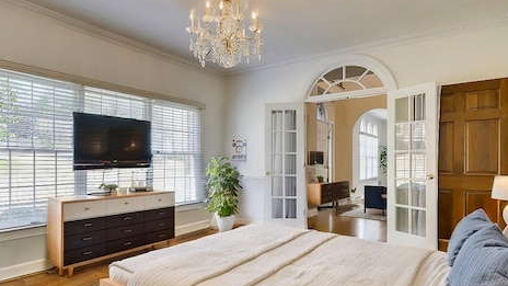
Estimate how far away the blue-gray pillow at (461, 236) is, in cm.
179.6
